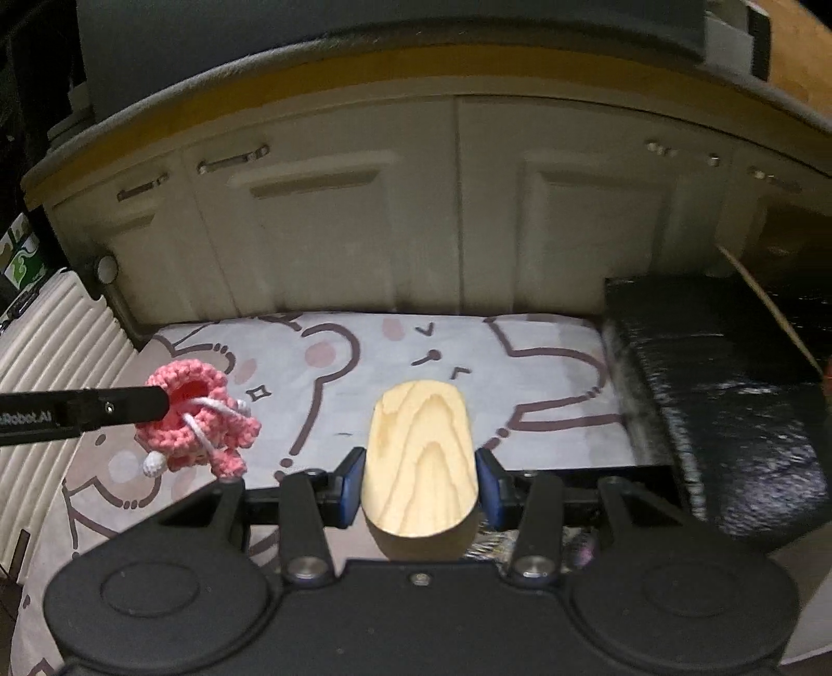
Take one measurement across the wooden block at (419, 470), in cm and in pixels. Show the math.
Real size ~ 3.7 cm
Edges: (365, 470), (475, 470)
Size in the image = 475 - 365 = 110 px
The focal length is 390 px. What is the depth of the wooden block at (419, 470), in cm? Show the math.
Distance from the camera = focal length * real size / size in the image = 390 * 3.7 / 110 = 13.1 cm
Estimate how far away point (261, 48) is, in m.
0.264
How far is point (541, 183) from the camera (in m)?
0.394
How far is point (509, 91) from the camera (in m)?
0.312
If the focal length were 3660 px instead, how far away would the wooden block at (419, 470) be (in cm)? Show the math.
Distance from the camera = focal length * real size / size in the image = 3660 * 3.7 / 110 = 123.1 cm
